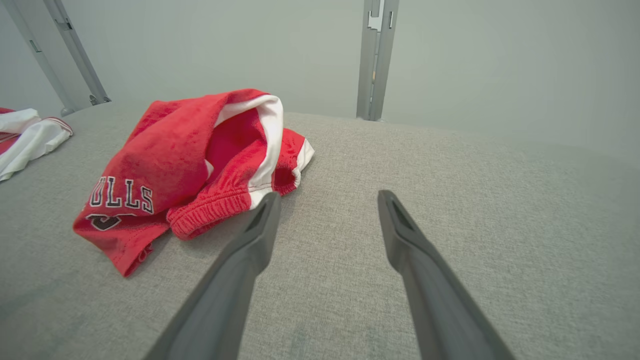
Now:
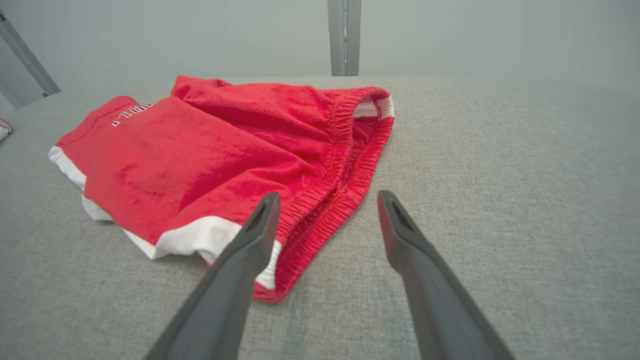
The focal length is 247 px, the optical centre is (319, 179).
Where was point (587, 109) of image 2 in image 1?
[591, 181]
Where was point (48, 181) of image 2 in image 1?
hidden
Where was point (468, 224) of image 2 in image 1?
[470, 277]
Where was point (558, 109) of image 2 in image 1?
[563, 178]
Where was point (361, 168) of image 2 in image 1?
hidden
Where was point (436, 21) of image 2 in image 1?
[459, 76]
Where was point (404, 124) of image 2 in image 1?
[421, 177]
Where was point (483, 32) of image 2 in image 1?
[502, 90]
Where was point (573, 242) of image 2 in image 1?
[560, 304]
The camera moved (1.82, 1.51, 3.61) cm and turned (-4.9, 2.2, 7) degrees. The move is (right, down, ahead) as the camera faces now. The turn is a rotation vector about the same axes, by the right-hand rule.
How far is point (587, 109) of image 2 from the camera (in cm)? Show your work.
In image 1: (591, 181)
Lens distortion: too large to triangulate
Depth by eye: about 25.9 cm
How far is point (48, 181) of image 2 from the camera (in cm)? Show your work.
In image 1: hidden, so can't triangulate
Depth by eye: about 23.3 cm
